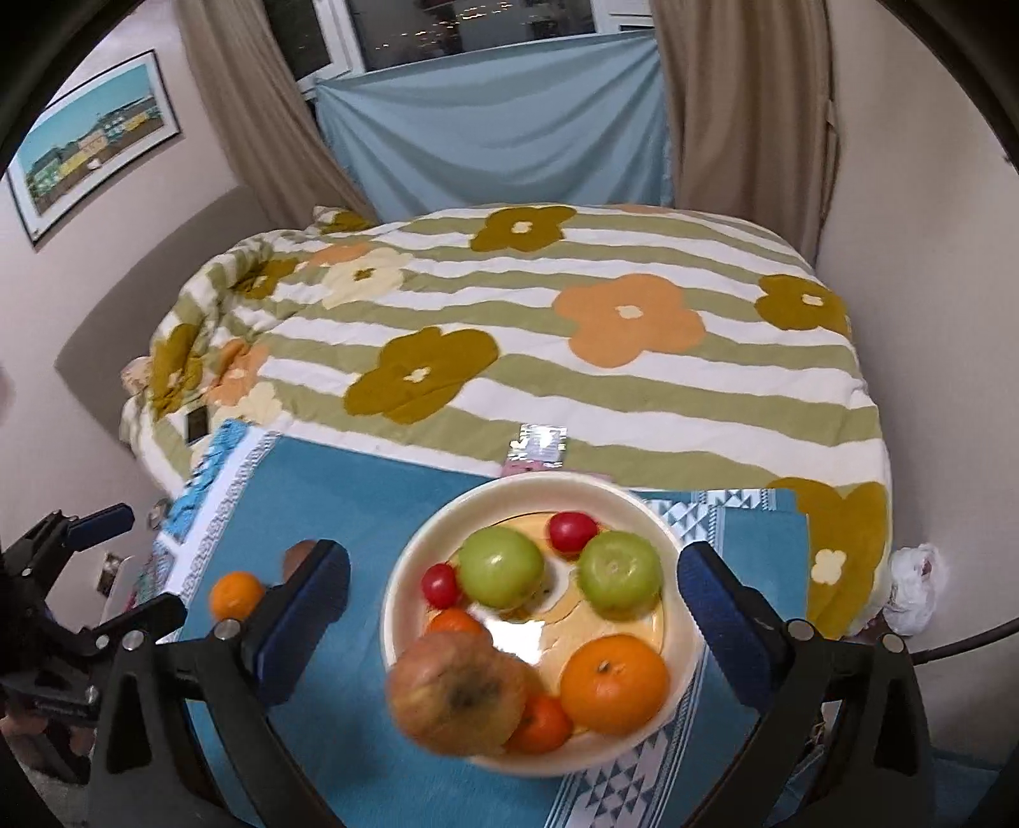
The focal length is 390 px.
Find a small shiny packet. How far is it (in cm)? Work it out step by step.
Location: (542, 440)
Endpoints: (509, 450), (564, 455)
Span in pixels = sqrt((564 - 509)^2 + (455 - 450)^2) = 55 px
Physical span: about 7.8 cm
Depth = focal length * physical span / span in pixels = 390 * 7.8 / 55 = 55.3 cm
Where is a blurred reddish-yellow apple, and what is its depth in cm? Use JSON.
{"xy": [456, 695], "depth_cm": 15.0}
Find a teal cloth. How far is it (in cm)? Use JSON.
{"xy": [332, 510], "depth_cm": 33.1}
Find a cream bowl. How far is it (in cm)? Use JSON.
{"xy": [408, 574], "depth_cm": 24.8}
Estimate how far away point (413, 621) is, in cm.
23.9
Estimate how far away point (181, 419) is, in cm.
77.1
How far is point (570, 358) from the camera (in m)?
0.650
